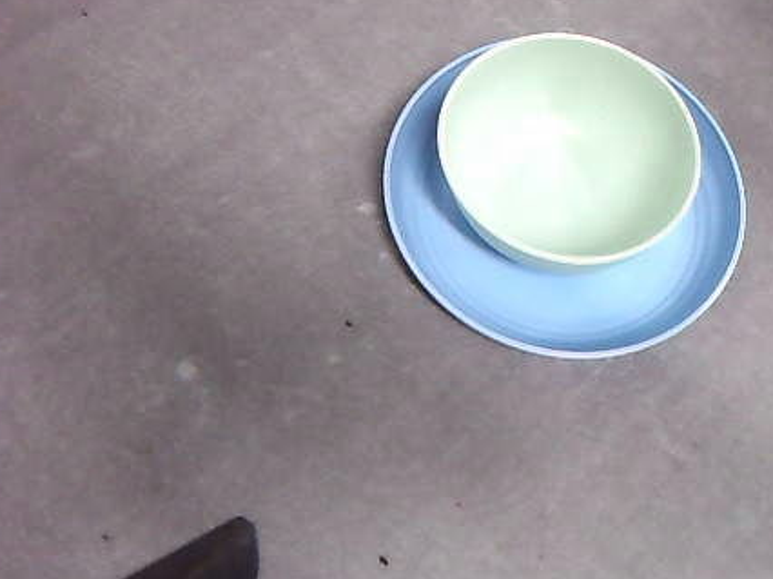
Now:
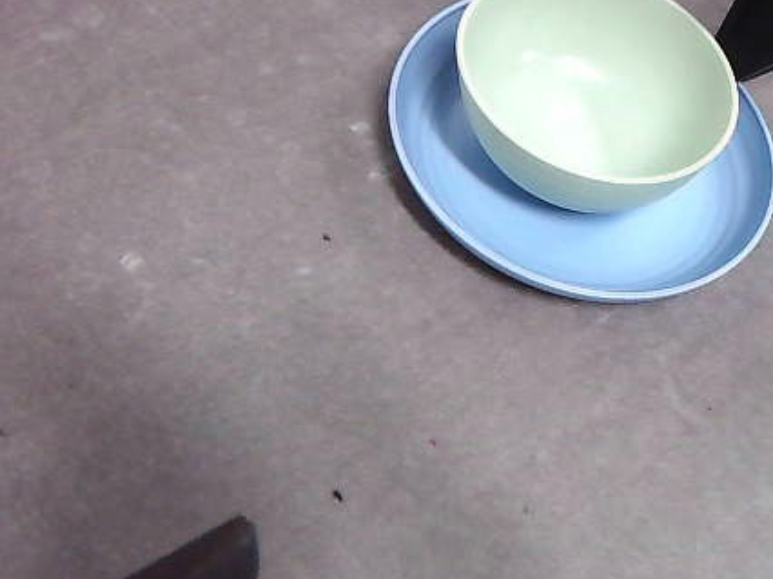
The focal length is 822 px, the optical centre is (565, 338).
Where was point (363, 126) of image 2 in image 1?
[370, 206]
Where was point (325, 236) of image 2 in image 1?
[347, 322]
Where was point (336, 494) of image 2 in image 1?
[383, 560]
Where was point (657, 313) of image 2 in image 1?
[646, 358]
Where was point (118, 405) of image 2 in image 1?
[196, 503]
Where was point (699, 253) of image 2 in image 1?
[681, 297]
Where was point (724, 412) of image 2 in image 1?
[709, 447]
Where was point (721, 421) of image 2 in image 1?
[706, 456]
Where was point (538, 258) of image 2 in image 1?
[536, 320]
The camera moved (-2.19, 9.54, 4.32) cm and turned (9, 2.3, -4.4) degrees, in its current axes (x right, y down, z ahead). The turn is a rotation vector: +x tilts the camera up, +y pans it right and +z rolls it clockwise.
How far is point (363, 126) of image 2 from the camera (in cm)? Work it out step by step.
Match in image 1: (370, 206)
Lens distortion: small
Without the rotation = (370, 206) rotated by (-9, -2.3, 4.4) degrees = (344, 320)
Parallax in y = 320 - 126 = 194 px
Pixels from centre = 320 - 338 = -18 px
Depth = (focal length * move down - pixels from centre * move ahead) / parallax = (822 * 9.54 - (-18) * 4.32) / 194 = (7841.88 - (-77.76)) / 194 = 7919.64 / 194 = 40.8 cm
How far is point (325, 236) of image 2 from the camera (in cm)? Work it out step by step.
Match in image 1: (347, 322)
Lens distortion: small
Without the rotation = (347, 322) rotated by (-9, -2.3, 4.4) degrees = (306, 434)
Parallax in y = 434 - 236 = 198 px
Pixels from centre = 434 - 338 = 96 px
Depth = (focal length * move down - pixels from centre * move ahead) / parallax = (822 * 9.54 - 96 * 4.32) / 198 = (7841.88 - 414.72) / 198 = 7427.16 / 198 = 37.5 cm
